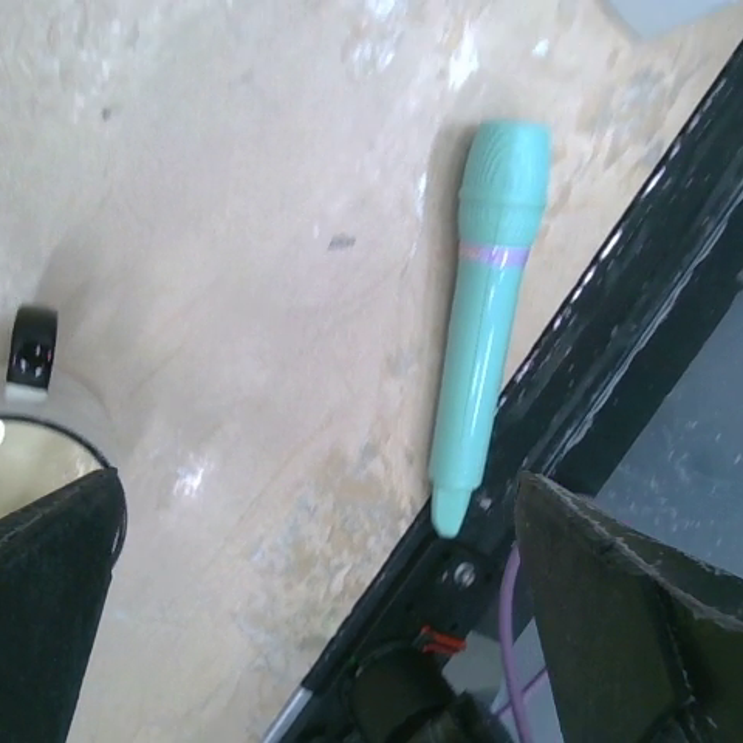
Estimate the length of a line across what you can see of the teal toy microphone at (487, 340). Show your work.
Physical size ≈ 20.5 cm
Opposite edges: (470, 497), (511, 121)
Size in pixels = sqrt((511 - 470)^2 + (497 - 121)^2) = 378 px
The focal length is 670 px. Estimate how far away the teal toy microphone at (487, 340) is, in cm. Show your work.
Depth = focal length * physical size / size in pixels = 670 * 20.5 / 378 = 36.3 cm
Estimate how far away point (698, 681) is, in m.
0.07
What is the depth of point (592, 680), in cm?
10.2
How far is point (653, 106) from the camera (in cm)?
39.0
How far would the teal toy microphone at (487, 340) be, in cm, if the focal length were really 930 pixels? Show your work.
Depth = focal length * physical size / size in pixels = 930 * 20.5 / 378 = 50.4 cm
